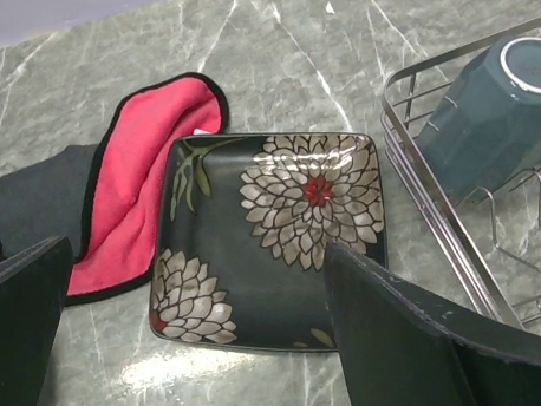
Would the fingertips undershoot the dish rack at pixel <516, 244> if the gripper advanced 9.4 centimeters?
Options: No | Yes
Yes
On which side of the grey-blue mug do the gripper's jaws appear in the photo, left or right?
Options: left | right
left
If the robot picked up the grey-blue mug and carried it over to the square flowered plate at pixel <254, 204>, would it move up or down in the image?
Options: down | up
down
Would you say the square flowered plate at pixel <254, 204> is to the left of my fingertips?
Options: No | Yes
No
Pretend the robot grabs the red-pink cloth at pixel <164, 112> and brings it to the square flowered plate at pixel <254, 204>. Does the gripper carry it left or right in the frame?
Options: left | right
right
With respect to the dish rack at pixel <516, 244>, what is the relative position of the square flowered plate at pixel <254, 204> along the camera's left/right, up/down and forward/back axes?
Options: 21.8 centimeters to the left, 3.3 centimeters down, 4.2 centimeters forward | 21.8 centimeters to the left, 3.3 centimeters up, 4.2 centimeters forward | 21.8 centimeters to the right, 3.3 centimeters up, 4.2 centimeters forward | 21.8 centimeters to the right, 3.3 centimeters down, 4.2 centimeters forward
21.8 centimeters to the left, 3.3 centimeters up, 4.2 centimeters forward
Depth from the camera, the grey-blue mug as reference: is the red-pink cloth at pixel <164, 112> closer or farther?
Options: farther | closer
farther
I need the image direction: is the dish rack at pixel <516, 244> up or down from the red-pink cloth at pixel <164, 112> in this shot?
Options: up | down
down
